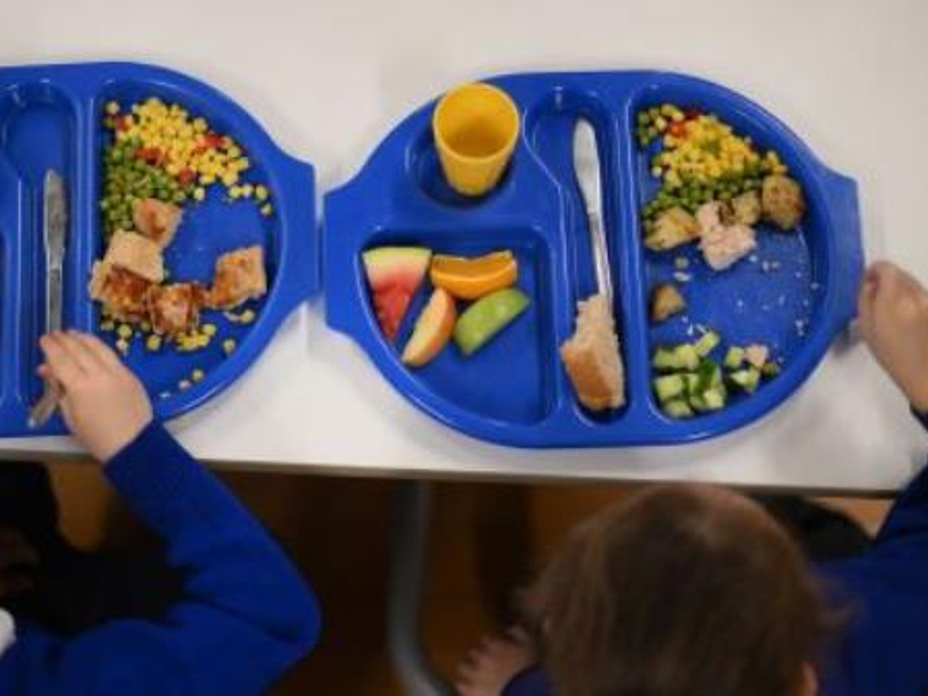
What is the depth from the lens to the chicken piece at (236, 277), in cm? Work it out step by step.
Edge pixels: (236, 249), (236, 306)
Physical span across the view ≈ 5.8 cm
Span in pixels = 306 - 249 = 57 px
Focal length ≈ 1010 px
Depth = focal length × physical span / span in pixels = 1010 × 5.8 / 57 = 102.8 cm
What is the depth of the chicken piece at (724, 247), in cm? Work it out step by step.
Edge pixels: (704, 260), (753, 229)
Physical span across the view ≈ 5.8 cm
Span in pixels = √((753 - 704)² + (260 - 229)²) = 58 px
Depth = focal length × physical span / span in pixels = 1010 × 5.8 / 58 = 101.0 cm
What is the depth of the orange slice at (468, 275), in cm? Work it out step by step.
Edge pixels: (430, 278), (518, 272)
Physical span across the view ≈ 8.9 cm
Span in pixels = √((518 - 430)² + (278 - 272)²) = 88 px
Depth = focal length × physical span / span in pixels = 1010 × 8.9 / 88 = 102.1 cm
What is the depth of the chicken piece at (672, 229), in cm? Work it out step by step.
Edge pixels: (644, 240), (697, 219)
Physical span across the view ≈ 5.8 cm
Span in pixels = √((697 - 644)² + (240 - 219)²) = 57 px
Depth = focal length × physical span / span in pixels = 1010 × 5.8 / 57 = 102.8 cm
